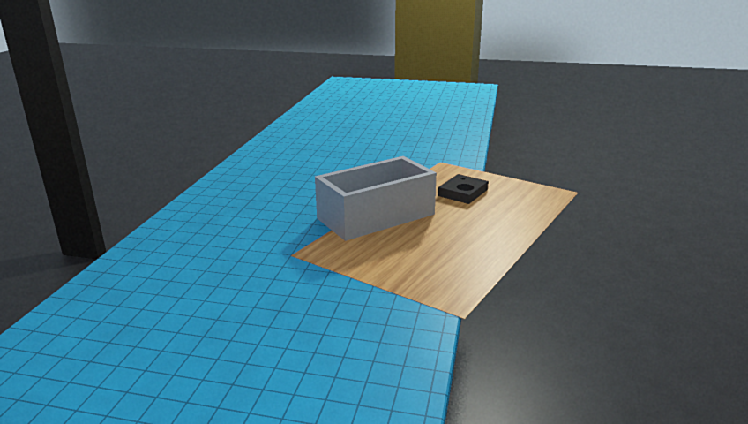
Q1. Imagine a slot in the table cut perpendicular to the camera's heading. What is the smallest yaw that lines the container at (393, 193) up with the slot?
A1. 32 degrees

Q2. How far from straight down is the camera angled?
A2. 64 degrees

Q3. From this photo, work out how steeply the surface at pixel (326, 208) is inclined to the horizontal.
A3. 90 degrees

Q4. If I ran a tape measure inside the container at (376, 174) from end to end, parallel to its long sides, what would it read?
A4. 145 mm

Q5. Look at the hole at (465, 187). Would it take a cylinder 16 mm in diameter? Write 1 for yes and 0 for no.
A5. 1

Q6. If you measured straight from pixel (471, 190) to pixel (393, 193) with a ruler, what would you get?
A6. 168 mm

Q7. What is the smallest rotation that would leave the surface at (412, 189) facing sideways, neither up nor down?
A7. 0 degrees

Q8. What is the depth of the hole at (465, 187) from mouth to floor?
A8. 10 mm

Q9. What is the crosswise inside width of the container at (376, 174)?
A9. 71 mm

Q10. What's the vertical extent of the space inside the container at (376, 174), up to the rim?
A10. 62 mm

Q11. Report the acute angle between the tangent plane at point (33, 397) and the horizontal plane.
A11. 0 degrees

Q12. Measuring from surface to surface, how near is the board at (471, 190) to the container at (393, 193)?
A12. 47 mm

